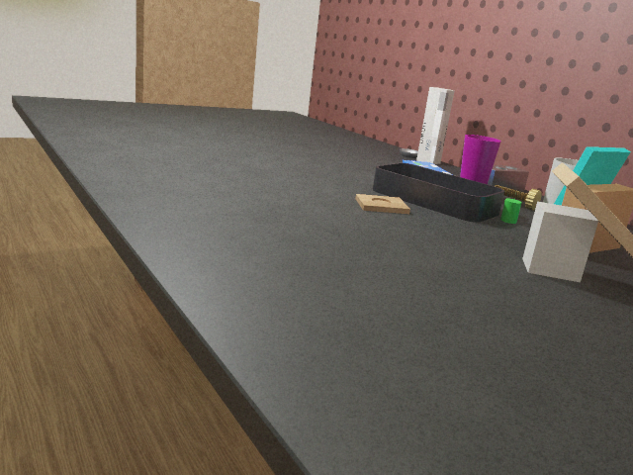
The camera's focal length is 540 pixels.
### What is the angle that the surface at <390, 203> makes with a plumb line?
85 degrees

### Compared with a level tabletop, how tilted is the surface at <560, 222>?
90 degrees

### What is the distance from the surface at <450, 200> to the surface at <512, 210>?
10.4 centimetres

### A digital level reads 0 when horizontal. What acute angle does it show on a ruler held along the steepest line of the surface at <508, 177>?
90 degrees

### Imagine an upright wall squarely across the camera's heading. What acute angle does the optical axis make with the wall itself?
71 degrees

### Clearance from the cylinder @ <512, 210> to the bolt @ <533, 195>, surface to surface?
9.1 centimetres

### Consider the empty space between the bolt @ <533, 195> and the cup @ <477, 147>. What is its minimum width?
1.7 centimetres

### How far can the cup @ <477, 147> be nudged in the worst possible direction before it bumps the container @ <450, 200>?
2.7 centimetres

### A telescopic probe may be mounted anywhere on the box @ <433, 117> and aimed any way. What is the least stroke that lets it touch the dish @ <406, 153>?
1.4 centimetres

